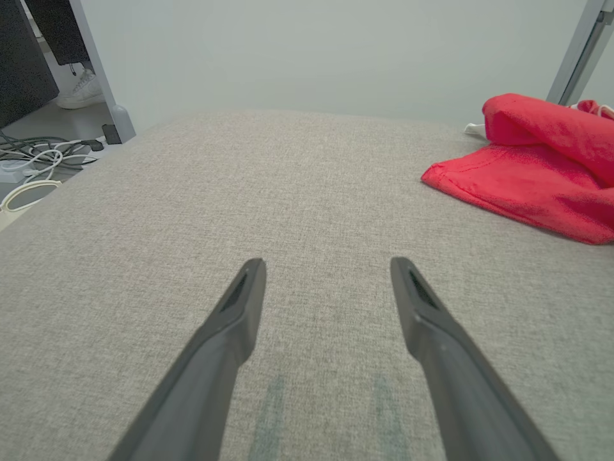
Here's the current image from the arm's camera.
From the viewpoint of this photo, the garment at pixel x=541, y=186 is 205 millimeters away.
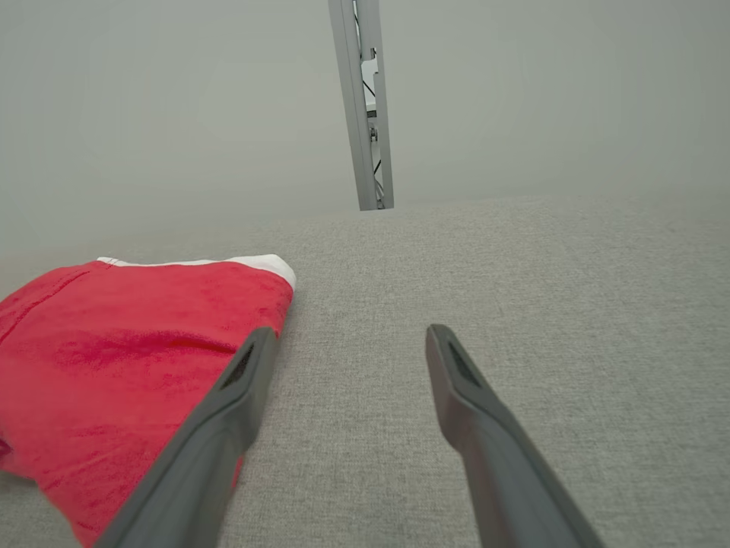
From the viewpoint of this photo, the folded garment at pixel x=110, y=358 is 185 millimeters away.
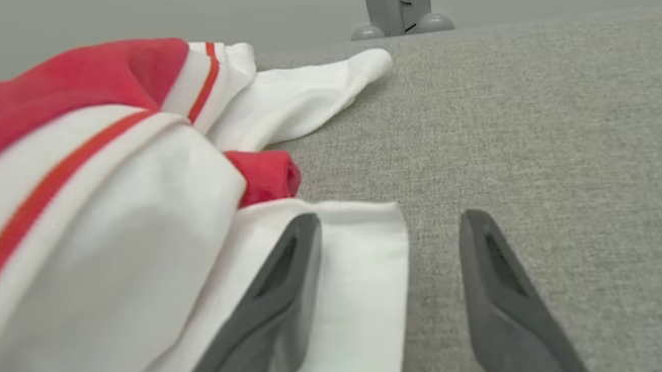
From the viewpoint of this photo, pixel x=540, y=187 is 162 millimeters away.
